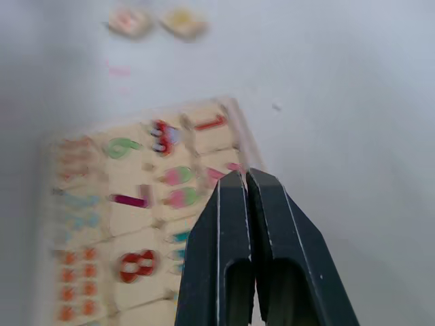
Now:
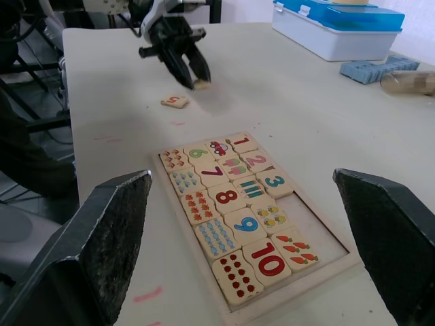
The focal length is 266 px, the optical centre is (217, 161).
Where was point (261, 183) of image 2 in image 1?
hidden
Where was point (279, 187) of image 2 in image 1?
hidden
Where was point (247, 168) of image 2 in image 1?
[199, 195]
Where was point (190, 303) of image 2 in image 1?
out of view
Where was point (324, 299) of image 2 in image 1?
out of view
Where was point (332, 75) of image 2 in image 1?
out of view
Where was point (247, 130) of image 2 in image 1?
[235, 94]
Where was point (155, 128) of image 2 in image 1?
[75, 84]
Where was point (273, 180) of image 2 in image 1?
hidden
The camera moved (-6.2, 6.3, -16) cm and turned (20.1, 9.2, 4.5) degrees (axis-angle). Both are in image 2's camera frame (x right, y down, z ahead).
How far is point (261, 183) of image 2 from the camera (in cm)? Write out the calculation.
Match in image 1: hidden, so can't triangulate
Estimated depth ≈ 27.7 cm
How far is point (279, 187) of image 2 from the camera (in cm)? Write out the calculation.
Match in image 1: hidden, so can't triangulate
Estimated depth ≈ 27.1 cm
